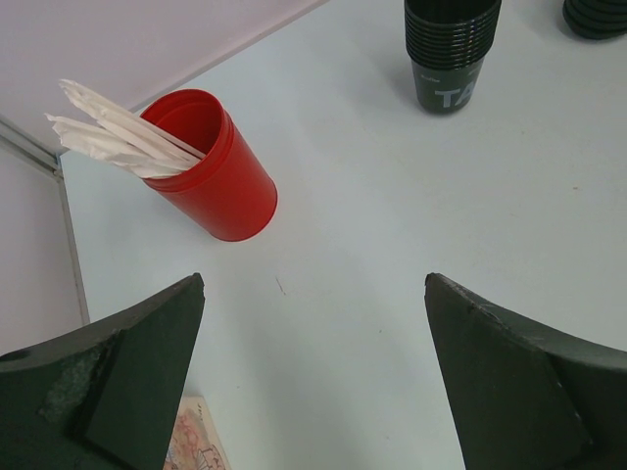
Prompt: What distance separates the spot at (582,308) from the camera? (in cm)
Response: 36.3 centimeters

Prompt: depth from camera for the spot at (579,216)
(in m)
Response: 0.394 meters

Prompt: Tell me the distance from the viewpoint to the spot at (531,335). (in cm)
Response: 8.6 centimeters

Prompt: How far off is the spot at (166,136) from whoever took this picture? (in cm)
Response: 39.7 centimeters

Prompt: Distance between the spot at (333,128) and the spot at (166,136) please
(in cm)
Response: 21.7 centimeters

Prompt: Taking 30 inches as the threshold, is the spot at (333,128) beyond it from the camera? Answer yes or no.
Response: No

